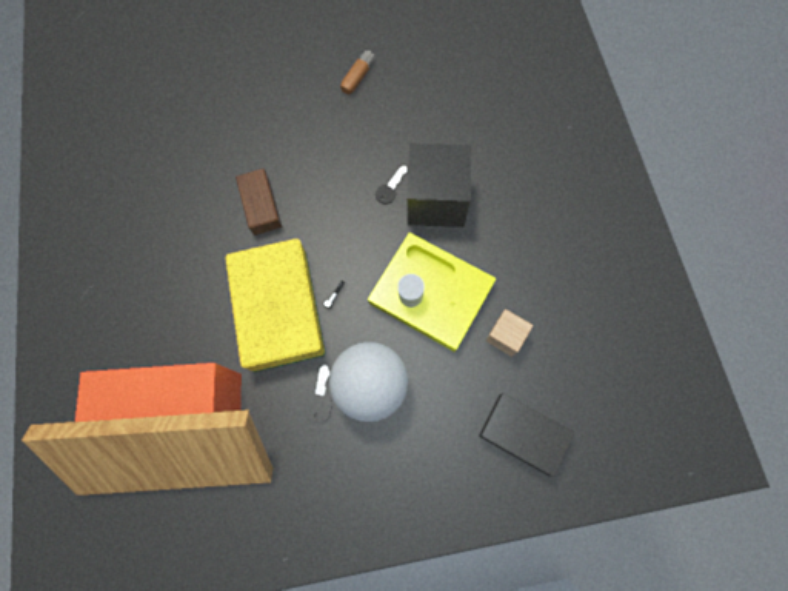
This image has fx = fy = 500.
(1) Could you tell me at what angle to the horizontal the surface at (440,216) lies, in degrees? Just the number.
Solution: 90
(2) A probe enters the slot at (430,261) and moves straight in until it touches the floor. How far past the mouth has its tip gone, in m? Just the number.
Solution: 0.014
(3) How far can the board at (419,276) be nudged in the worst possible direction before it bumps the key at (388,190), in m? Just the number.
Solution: 0.044
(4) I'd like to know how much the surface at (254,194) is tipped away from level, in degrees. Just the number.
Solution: 0
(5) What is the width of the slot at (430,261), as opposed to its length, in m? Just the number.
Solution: 0.016
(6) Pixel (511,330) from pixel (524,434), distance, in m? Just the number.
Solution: 0.089
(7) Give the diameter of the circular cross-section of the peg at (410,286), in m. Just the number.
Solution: 0.024
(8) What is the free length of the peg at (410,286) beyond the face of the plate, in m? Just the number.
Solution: 0.027
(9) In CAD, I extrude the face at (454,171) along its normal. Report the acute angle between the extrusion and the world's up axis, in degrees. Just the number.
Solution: 0
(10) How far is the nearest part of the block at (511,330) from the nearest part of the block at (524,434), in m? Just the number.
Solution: 0.037
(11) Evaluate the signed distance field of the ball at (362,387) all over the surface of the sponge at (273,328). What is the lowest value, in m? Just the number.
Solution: 0.019
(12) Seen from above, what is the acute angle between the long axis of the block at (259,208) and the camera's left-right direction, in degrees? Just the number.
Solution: 72
